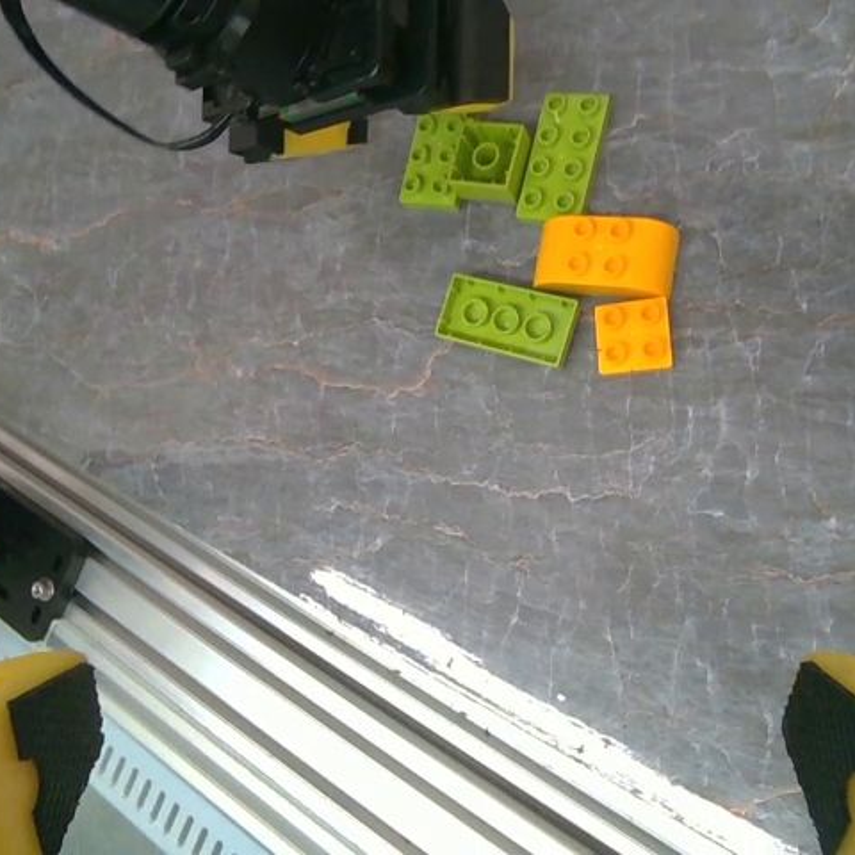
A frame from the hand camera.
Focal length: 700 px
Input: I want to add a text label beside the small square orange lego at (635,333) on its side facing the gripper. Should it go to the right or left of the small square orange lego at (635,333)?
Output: left
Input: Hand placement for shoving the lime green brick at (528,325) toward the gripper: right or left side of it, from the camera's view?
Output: right
